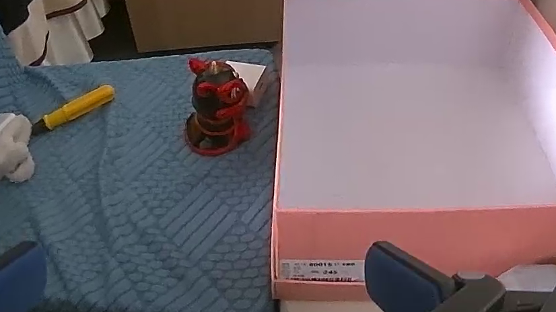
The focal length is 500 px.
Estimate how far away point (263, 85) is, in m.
0.587
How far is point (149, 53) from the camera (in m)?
1.411
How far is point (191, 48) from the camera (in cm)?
135.2
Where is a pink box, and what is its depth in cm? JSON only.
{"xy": [454, 243], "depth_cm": 32.2}
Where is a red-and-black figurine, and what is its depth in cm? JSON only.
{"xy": [217, 113], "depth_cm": 51.4}
